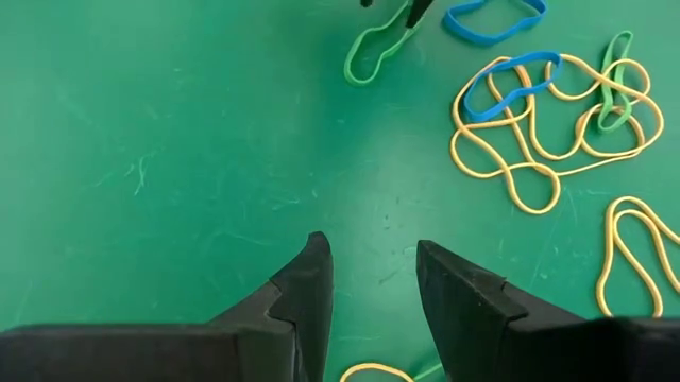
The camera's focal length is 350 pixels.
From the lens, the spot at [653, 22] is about 25.6 centimetres away.
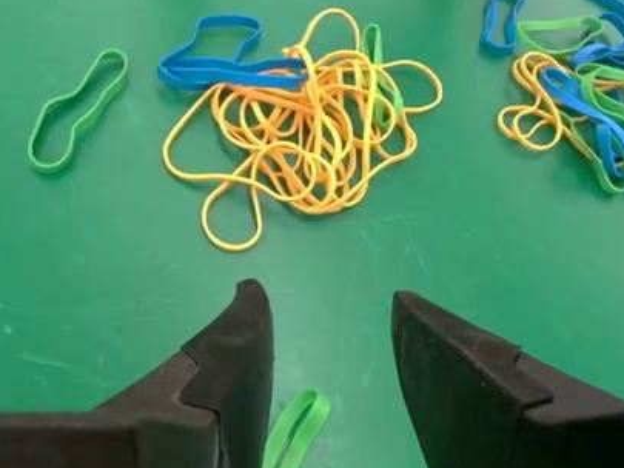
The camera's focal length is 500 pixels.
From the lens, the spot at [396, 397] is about 20.6 centimetres away.
